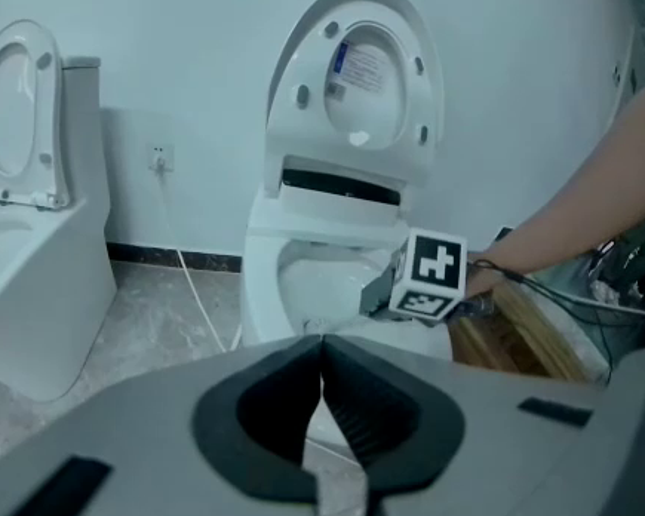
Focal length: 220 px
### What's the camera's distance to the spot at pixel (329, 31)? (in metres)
about 0.316 m

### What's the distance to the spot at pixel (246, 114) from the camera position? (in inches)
about 19.8 in

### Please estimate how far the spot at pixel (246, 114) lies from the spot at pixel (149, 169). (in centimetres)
about 34.1 cm

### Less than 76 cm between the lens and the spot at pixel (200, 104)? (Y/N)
Y

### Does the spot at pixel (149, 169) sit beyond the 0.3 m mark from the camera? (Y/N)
Y

